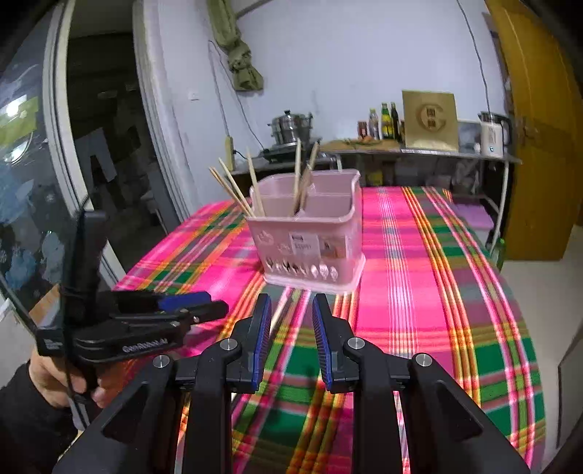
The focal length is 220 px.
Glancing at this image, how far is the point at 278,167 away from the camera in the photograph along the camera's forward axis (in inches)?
47.65

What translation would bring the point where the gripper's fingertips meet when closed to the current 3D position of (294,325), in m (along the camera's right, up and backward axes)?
(0.004, -0.061, -0.130)

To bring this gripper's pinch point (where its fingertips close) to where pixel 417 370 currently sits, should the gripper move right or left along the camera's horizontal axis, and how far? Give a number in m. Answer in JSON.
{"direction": "right", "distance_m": 0.043}

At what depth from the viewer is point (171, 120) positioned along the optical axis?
0.99m

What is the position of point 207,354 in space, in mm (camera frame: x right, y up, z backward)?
(-30, -40, -71)

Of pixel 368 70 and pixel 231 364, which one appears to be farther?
pixel 368 70

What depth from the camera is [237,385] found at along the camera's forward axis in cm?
6.3

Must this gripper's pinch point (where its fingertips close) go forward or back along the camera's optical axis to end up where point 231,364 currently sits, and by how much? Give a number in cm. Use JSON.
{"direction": "back", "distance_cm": 5.9}

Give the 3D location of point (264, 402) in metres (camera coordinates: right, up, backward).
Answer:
(-0.025, -0.154, -0.179)

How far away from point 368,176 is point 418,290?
4.224ft

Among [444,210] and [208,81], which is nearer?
[444,210]

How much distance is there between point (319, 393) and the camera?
17.8cm

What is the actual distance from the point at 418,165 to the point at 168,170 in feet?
5.09

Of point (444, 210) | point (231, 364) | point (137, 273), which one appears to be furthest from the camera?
point (137, 273)

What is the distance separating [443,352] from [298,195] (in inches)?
10.15

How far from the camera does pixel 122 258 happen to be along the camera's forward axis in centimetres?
212.9

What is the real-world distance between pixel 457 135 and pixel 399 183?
57.5 centimetres

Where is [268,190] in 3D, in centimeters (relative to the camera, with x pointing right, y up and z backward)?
(-3.3, 8.3, -33.6)

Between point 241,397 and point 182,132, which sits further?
point 182,132

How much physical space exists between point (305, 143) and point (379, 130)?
0.54 meters

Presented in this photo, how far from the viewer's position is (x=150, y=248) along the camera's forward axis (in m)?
2.18

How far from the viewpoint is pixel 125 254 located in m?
2.21

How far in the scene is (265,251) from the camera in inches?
12.30

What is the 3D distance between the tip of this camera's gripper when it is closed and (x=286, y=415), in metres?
0.13

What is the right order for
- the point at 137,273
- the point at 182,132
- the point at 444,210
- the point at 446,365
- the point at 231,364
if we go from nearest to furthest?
the point at 231,364
the point at 446,365
the point at 444,210
the point at 137,273
the point at 182,132

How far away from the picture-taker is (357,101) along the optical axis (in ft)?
4.08
